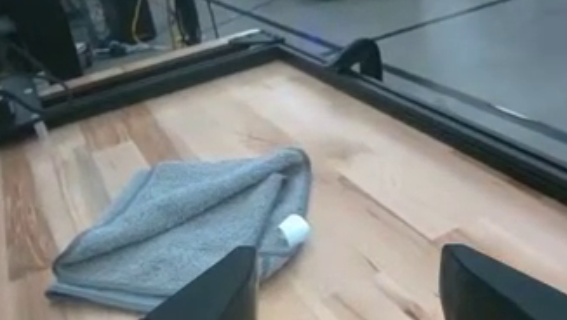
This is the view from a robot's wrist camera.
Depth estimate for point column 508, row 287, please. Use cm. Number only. 8.2
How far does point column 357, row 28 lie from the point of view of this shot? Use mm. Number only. 3792
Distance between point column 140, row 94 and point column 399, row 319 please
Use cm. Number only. 49.0
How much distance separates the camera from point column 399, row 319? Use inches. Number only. 12.5
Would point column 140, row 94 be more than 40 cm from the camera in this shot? yep
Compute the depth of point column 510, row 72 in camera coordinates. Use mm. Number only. 2805
